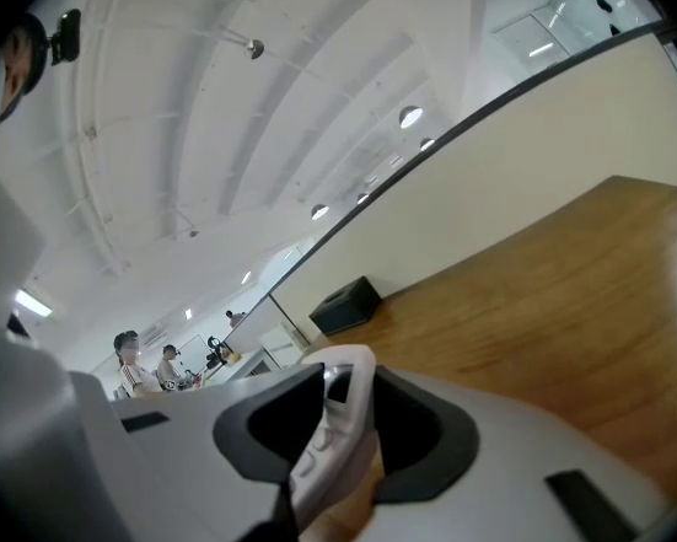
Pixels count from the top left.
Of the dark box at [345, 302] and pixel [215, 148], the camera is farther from pixel [215, 148].
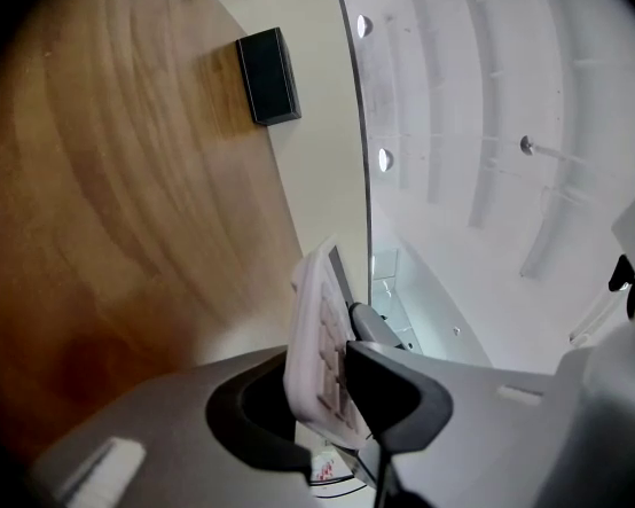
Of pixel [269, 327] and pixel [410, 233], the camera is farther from pixel [410, 233].
